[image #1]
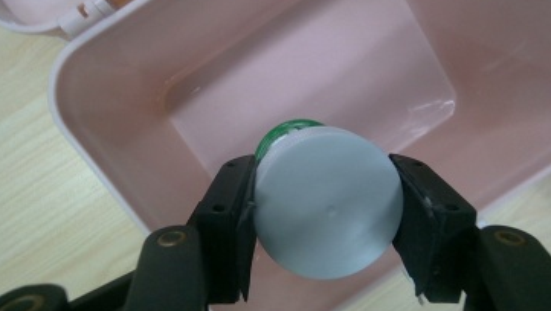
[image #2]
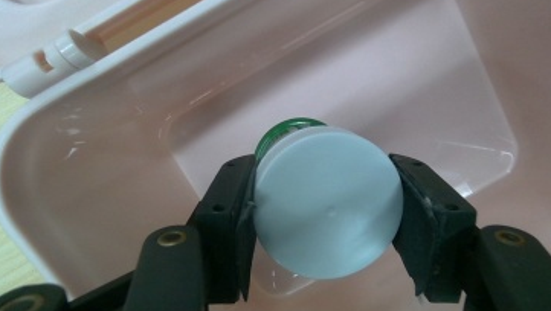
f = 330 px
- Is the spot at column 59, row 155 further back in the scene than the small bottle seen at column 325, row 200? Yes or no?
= yes
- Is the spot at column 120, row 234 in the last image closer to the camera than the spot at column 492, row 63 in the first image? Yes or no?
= yes
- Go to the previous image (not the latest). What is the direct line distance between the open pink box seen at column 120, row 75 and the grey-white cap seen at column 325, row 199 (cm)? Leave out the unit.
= 14.5
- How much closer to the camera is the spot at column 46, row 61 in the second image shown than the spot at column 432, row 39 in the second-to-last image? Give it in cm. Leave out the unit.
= 17.0
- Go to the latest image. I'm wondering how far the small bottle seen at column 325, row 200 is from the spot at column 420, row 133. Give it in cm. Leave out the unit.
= 15.3
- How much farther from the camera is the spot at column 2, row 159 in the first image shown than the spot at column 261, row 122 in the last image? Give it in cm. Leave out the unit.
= 4.5
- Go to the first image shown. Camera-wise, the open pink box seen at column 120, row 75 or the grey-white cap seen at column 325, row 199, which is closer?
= grey-white cap
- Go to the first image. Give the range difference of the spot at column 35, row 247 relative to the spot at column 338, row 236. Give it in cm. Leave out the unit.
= 17.8
